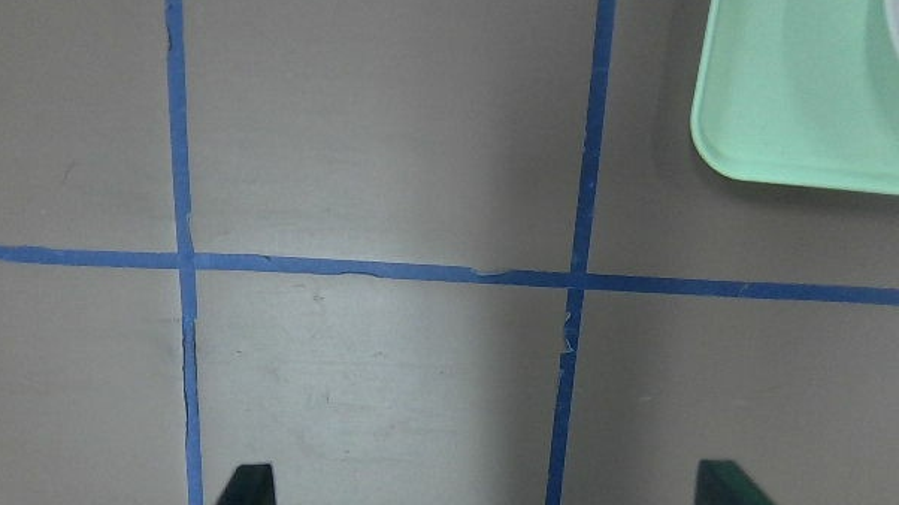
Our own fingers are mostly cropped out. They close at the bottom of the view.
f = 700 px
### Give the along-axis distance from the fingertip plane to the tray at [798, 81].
approximately 263 mm

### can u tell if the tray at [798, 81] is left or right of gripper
right

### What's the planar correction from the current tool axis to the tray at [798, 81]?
right 186 mm and up 117 mm

